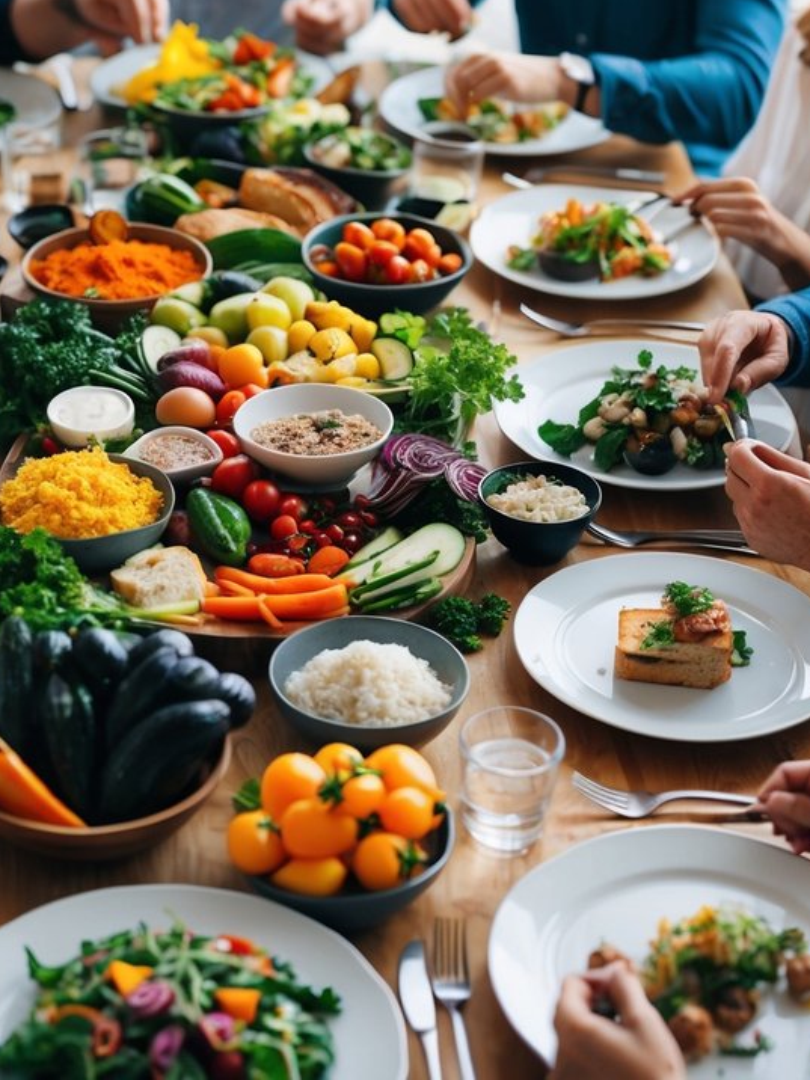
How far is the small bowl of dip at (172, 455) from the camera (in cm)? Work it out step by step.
Endpoints: (140, 436), (211, 474)
Actual size ~ 12.9 cm
Size in pixels = sqrt((211 - 140)**2 + (474 - 436)**2) = 81 px
Focal length ~ 1560 px
Distance = focal length * actual size / size in pixels = 1560 * 12.9 / 81 = 248.4 cm
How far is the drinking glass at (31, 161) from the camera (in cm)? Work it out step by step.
Endpoints: (16, 125), (16, 213)
Actual size ~ 19.5 cm
Size in pixels = 213 - 125 = 88 px
Distance = focal length * actual size / size in pixels = 1560 * 19.5 / 88 = 345.7 cm
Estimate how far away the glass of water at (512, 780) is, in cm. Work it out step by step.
Endpoints: (512, 706), (512, 854)
Actual size ~ 17.8 cm
Size in pixels = 854 - 706 = 148 px
Distance = focal length * actual size / size in pixels = 1560 * 17.8 / 148 = 187.6 cm
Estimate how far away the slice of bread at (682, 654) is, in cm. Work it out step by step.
Endpoints: (616, 643), (732, 656)
Actual size ~ 16.0 cm
Size in pixels = sqrt((732 - 616)**2 + (656 - 643)**2) = 117 px
Distance = focal length * actual size / size in pixels = 1560 * 16.0 / 117 = 213.3 cm
